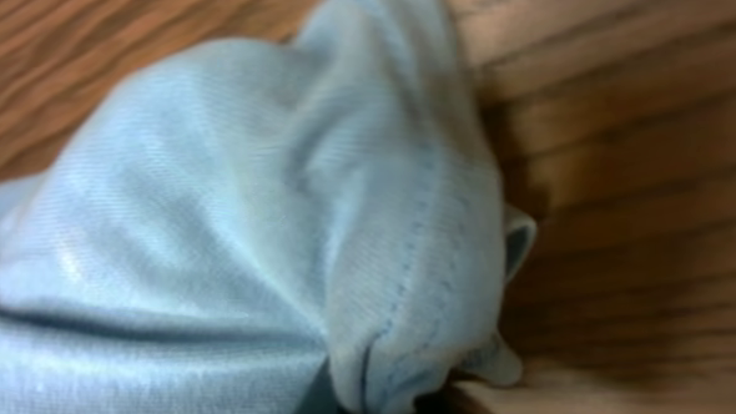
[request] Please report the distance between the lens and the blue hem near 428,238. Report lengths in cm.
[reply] 7.7 centimetres
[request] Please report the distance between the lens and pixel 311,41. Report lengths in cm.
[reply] 8.6 centimetres
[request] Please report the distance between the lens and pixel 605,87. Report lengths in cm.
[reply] 7.1 centimetres
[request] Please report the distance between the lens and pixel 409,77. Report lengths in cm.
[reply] 7.9 centimetres
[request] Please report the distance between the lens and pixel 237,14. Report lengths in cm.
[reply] 9.2 centimetres
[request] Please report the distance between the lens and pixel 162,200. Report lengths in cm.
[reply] 9.9 centimetres
